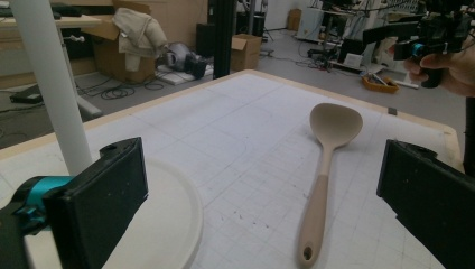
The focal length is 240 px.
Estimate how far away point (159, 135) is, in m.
0.403
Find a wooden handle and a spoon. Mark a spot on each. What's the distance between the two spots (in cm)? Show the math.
Wooden handle: pixel (311, 228), depth ~ 24.7 cm
Spoon: pixel (335, 120), depth ~ 42.2 cm
Offset across the image ~ 15.2 cm
Depth offset = 42.2 - 24.7 = 17.5 cm
Straight-line distance = sqrt(offset across the image**2 + depth offset**2) = sqrt(15.2**2 + 17.5**2) = 23.2 cm
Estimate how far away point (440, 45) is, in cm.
31.5
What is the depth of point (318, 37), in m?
3.971
